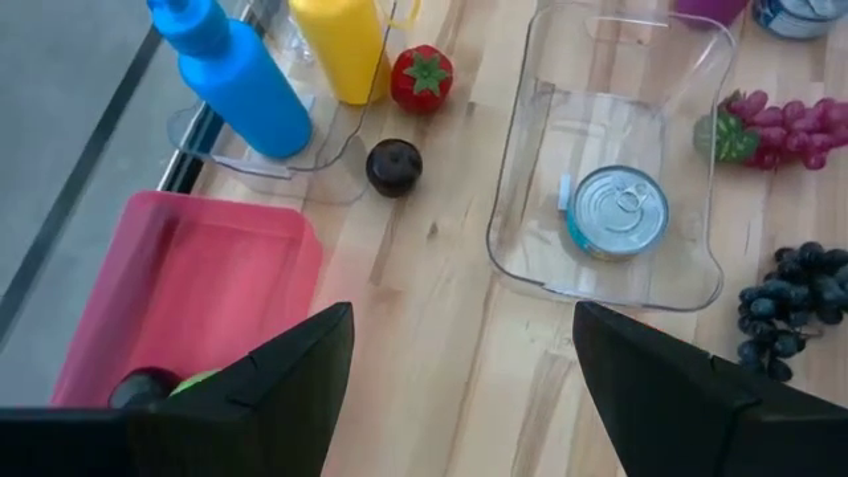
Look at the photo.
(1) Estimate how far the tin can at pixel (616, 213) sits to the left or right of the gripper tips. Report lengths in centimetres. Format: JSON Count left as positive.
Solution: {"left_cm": -16.1}
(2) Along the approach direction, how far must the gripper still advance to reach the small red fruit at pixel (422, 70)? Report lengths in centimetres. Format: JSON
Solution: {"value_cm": 36.2}
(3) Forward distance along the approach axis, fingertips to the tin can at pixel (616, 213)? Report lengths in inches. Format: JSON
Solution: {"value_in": 11.0}
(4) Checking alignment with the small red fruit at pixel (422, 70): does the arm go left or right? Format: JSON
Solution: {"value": "left"}
